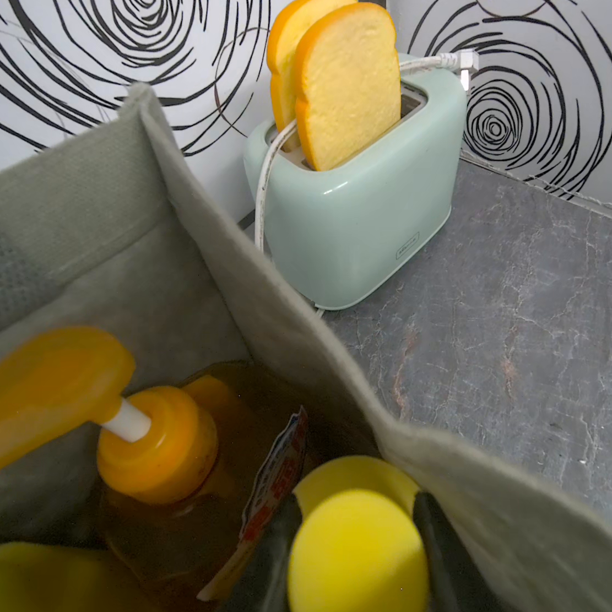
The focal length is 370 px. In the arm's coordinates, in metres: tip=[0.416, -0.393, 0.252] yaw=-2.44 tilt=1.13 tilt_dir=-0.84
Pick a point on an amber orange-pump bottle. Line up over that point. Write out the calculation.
Amber orange-pump bottle: pixel (157, 448)
Spot straight below the gripper: (357, 505)
Offset right in the image ~ -0.066 m
Offset up in the image ~ 0.019 m
Image right, in the arm's axes = (cos(yaw), sin(yaw)) = (cos(-2.44), sin(-2.44)) = (-0.764, -0.645)
Image up, in the arm's axes = (-sin(yaw), cos(yaw)) = (0.645, -0.764)
Move = offset right * image right + offset up * image up = -0.066 * (-0.764, -0.645) + 0.019 * (0.645, -0.764) = (0.063, 0.028) m
Goal = tip + move = (0.416, -0.393) + (0.063, 0.028) = (0.479, -0.365) m
Length of the move = sqrt(0.063**2 + 0.028**2) = 0.069 m
Lined up before moving (within 0.02 m)? 0.069 >= 0.02, so no
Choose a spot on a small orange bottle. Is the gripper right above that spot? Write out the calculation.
Small orange bottle: pixel (358, 558)
Spot straight below the gripper: (357, 505)
Offset right in the image ~ 0.002 m
Offset up in the image ~ -0.012 m
Image right, in the arm's axes = (cos(yaw), sin(yaw)) = (cos(-2.44), sin(-2.44)) = (-0.764, -0.645)
Image up, in the arm's axes = (-sin(yaw), cos(yaw)) = (0.645, -0.764)
Move = offset right * image right + offset up * image up = 0.002 * (-0.764, -0.645) + (-0.012) * (0.645, -0.764) = (-0.009, 0.008) m
Goal = tip + move = (0.416, -0.393) + (-0.009, 0.008) = (0.407, -0.385) m
Length of the move = sqrt((-0.009)**2 + 0.008**2) = 0.012 m
Lined up (within 0.02 m)? 0.012 < 0.02, so yes
